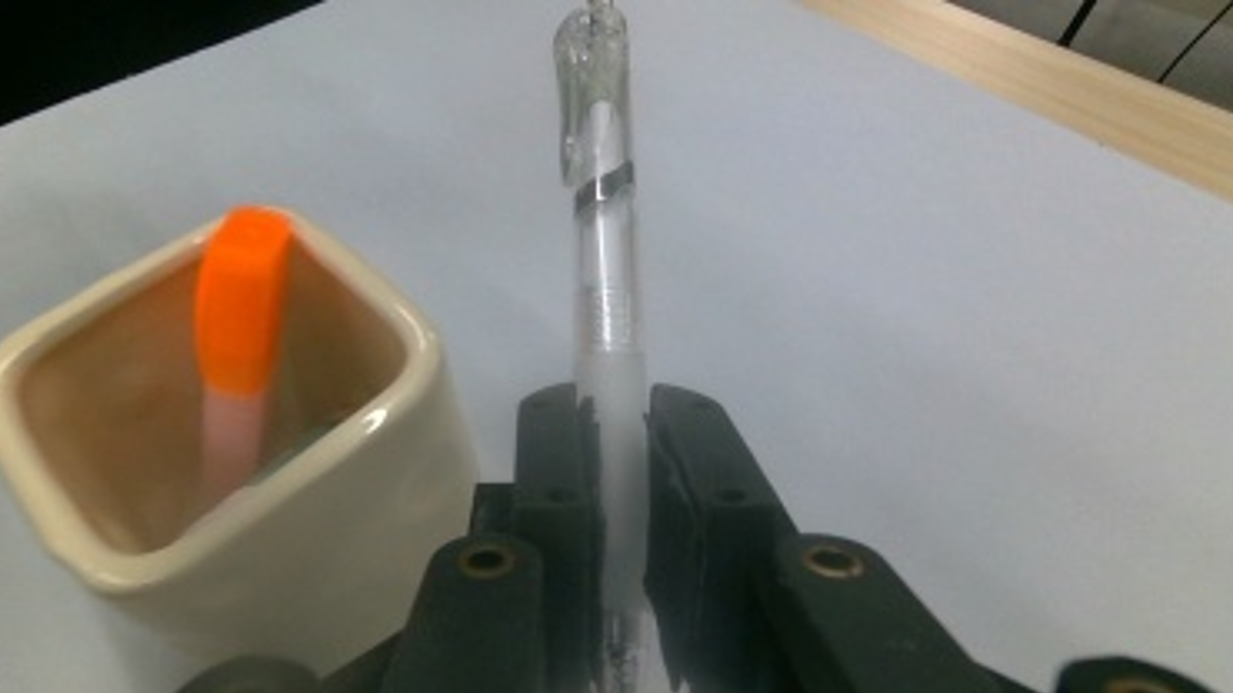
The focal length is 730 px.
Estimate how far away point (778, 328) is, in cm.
28.3
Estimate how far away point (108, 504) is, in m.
0.179
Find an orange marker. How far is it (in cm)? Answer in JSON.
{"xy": [241, 301], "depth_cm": 16.2}
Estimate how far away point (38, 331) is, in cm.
15.7
